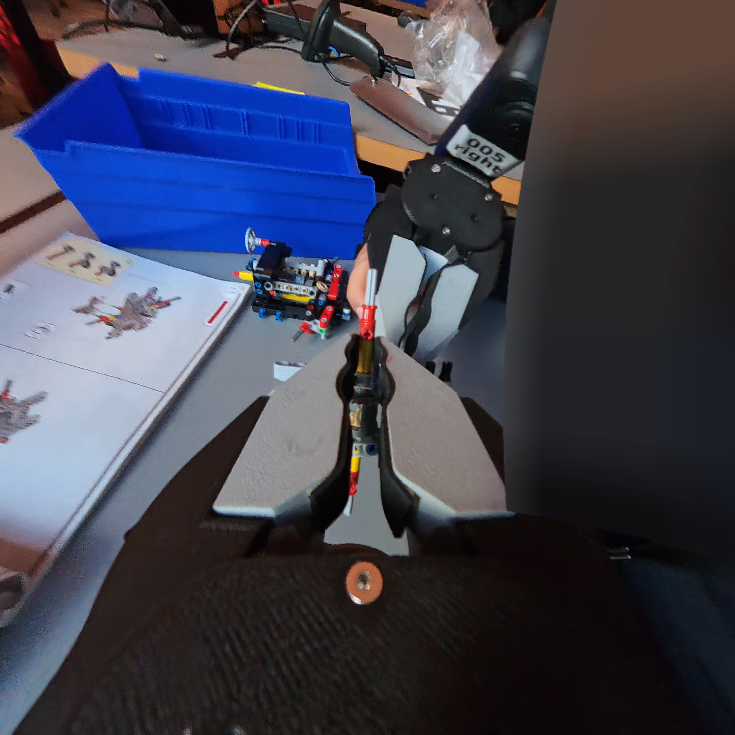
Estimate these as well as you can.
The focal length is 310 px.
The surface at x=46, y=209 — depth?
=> 341 mm
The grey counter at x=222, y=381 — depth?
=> 255 mm
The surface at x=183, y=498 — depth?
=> 67 mm
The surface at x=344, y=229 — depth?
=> 339 mm
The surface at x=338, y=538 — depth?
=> 203 mm
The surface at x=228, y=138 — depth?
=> 413 mm
